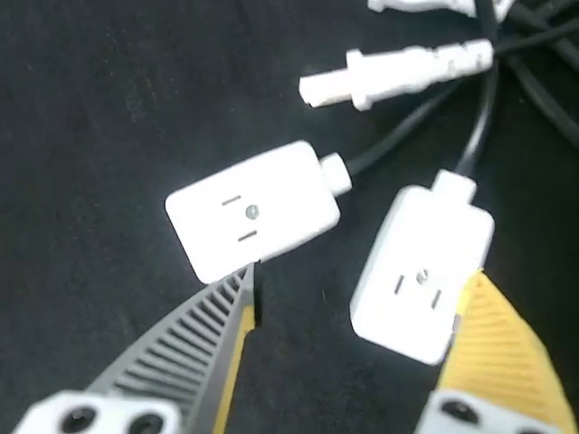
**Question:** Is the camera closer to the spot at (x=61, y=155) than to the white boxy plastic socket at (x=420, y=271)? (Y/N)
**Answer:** N.

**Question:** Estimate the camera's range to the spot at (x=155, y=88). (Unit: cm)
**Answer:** 14 cm.

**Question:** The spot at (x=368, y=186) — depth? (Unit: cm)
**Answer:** 14 cm.

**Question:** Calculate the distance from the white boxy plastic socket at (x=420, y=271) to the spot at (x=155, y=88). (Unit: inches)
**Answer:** 4 in.

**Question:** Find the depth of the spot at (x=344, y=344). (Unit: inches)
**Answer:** 6 in.

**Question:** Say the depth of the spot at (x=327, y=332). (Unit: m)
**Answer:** 0.15 m.

